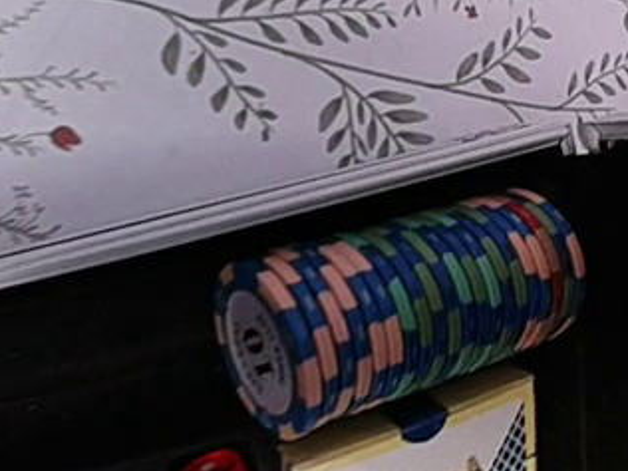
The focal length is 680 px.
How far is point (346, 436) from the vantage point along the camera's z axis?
0.491 feet

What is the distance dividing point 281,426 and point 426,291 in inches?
1.63

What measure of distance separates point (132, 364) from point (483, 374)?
85mm

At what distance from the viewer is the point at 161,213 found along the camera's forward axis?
0.504ft

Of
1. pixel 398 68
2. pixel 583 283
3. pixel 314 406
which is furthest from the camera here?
pixel 398 68

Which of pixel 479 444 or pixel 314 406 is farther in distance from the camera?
pixel 479 444

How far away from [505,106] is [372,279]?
0.083m

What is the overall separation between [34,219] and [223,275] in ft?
0.151

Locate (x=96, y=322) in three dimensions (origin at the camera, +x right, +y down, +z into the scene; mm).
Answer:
(-50, 21, 149)

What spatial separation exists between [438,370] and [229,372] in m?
0.050

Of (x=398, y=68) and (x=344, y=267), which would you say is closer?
(x=344, y=267)

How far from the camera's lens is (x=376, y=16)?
0.563 feet

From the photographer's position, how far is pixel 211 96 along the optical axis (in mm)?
159

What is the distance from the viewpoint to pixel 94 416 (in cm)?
15.0

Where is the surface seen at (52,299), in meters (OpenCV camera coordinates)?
(-0.059, 0.015, 0.145)

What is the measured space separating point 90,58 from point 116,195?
3.3 centimetres

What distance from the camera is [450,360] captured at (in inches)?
5.55

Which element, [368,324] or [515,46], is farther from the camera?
[515,46]

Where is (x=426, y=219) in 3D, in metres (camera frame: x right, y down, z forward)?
(0.025, -0.003, 0.148)

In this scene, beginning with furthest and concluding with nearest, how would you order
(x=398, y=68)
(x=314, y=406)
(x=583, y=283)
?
(x=398, y=68), (x=583, y=283), (x=314, y=406)

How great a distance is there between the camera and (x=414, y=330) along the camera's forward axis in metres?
0.135

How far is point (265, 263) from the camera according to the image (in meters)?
0.135

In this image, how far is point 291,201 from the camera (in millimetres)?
134
